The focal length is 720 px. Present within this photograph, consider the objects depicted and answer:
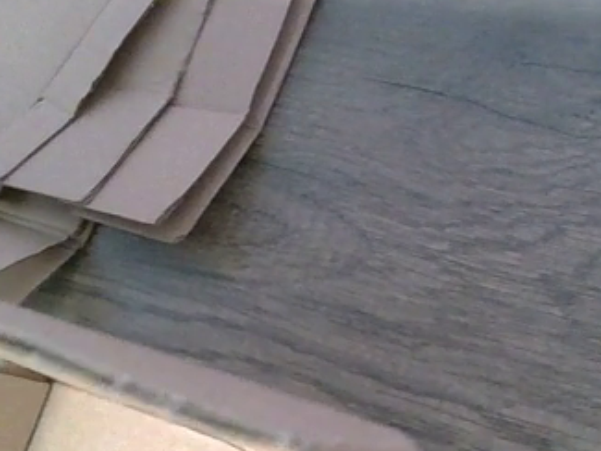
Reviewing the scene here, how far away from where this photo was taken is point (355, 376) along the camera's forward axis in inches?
9.66

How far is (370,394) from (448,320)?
1.43 inches

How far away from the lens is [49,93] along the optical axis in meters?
0.34

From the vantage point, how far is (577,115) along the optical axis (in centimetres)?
24.6

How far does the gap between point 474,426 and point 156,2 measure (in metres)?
0.23

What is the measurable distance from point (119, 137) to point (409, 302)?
13.9 centimetres

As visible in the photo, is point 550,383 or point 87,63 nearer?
point 550,383

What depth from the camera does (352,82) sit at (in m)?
0.29

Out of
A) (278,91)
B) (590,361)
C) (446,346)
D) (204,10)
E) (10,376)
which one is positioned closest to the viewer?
(590,361)

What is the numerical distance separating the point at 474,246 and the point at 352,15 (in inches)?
4.51

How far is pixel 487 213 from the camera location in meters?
0.25

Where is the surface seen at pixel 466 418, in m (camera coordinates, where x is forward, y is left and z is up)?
(0.225, -0.054, -0.062)

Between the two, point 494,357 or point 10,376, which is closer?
point 494,357

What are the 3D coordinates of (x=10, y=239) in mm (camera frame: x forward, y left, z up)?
(306, 116, -6)

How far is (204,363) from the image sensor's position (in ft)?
0.89

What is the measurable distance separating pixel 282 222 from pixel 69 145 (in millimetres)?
98

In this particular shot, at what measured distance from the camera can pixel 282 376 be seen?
256 millimetres

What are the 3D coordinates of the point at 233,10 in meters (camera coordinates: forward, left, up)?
(0.316, 0.027, 0.090)

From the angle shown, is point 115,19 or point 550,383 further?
point 115,19

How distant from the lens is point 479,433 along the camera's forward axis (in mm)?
222

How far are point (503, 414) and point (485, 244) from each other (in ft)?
0.19

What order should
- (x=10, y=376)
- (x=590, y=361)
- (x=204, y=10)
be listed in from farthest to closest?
(x=204, y=10) > (x=10, y=376) > (x=590, y=361)

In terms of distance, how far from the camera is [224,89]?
30.2 cm
